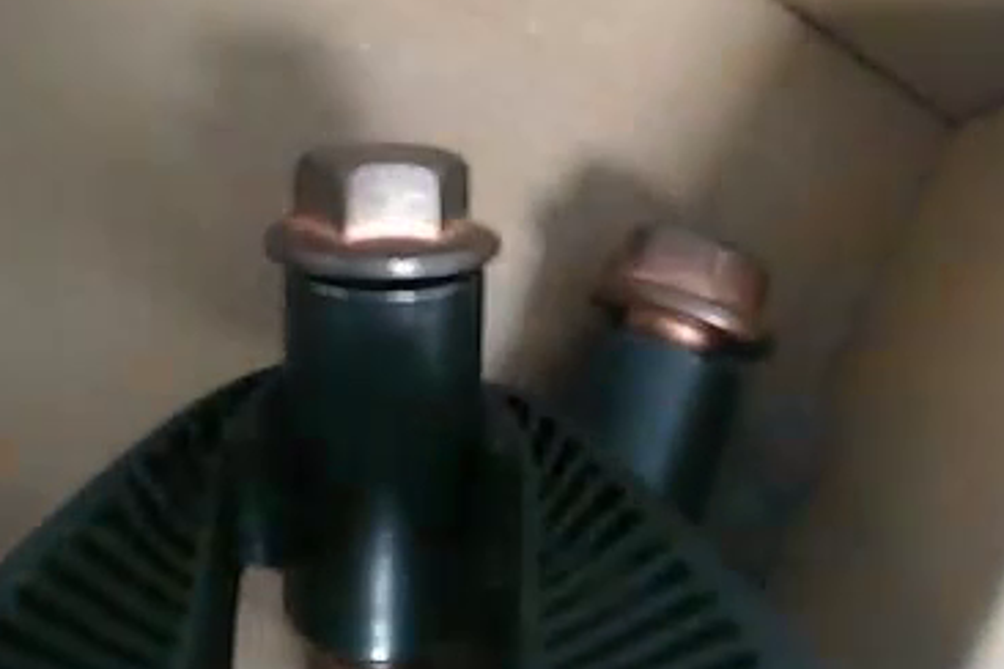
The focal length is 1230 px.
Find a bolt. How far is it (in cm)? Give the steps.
Position in the image: (379, 209)
Edge pixels: (382, 143), (382, 281)
Size in pixels = 281 - 143 = 138 px
Physical size ≈ 1.3 cm
Depth = focal length * physical size / size in pixels = 1230 * 1.3 / 138 = 11.6 cm
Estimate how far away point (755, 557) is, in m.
0.15
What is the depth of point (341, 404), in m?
0.11
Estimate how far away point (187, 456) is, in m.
0.11
